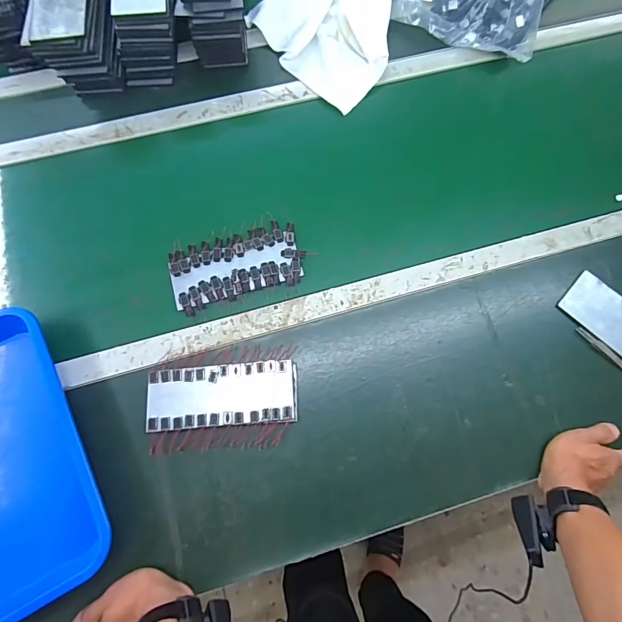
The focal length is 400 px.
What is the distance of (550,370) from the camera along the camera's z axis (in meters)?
0.59

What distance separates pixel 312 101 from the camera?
0.68 metres

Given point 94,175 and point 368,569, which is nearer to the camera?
point 94,175

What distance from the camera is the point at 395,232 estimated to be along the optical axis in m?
0.62

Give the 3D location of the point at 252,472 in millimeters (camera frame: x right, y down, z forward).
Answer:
(-77, 216, 567)

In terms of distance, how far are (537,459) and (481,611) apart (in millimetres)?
893

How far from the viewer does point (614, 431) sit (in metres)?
0.56

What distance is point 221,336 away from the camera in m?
0.61

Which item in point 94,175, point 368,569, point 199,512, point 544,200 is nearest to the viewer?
point 199,512

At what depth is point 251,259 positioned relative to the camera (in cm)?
62.7

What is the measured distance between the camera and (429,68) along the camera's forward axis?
2.286ft

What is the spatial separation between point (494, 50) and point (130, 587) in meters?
0.97

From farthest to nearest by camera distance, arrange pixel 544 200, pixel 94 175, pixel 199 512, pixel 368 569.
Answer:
pixel 368 569, pixel 94 175, pixel 544 200, pixel 199 512

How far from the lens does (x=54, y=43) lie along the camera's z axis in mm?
576

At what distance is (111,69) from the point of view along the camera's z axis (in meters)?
0.64

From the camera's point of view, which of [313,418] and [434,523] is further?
[434,523]

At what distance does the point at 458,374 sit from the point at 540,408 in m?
0.13

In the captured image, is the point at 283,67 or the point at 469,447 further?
the point at 283,67

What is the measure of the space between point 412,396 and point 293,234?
0.31 metres

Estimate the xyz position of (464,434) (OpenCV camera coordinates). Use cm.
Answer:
(22.2, 17.5, 57.6)

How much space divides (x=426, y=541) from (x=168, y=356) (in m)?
1.03

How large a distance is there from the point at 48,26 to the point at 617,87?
963 mm

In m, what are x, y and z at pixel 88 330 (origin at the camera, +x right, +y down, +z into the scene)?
(-0.331, 0.026, 0.621)
